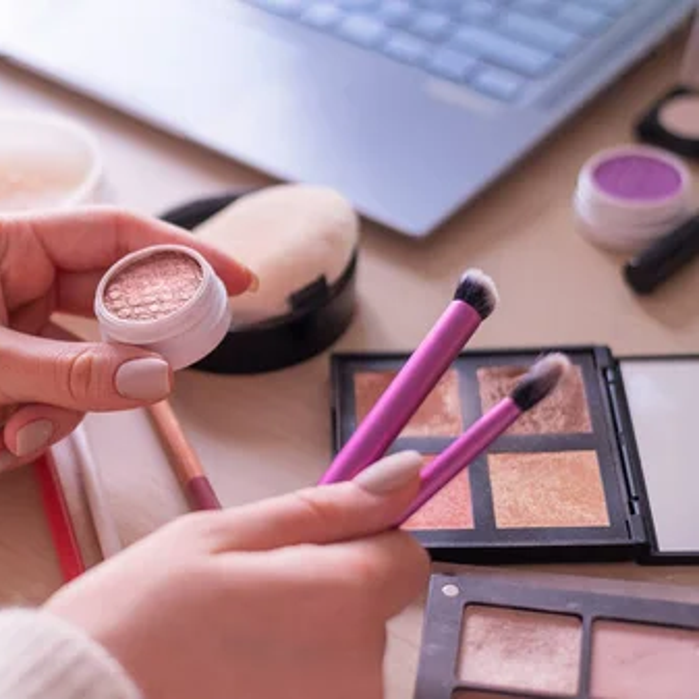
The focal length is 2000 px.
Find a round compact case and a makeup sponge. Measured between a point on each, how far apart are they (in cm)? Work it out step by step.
Round compact case: pixel (285, 272), depth: about 57.5 cm
Makeup sponge: pixel (285, 243), depth: about 58.0 cm
Offset in the image plane: about 0.9 cm
Depth offset = 58.0 - 57.5 = 0.5 cm
Distance = sqrt(offset in the image plane^2 + depth offset^2) = sqrt(0.9^2 + 0.5^2) = 1.0 cm
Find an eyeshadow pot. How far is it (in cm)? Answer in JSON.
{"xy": [164, 303], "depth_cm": 52.4}
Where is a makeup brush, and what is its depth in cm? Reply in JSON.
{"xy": [417, 376], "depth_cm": 49.5}
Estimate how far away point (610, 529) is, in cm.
51.8
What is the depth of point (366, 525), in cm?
48.6
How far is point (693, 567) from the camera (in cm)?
51.5
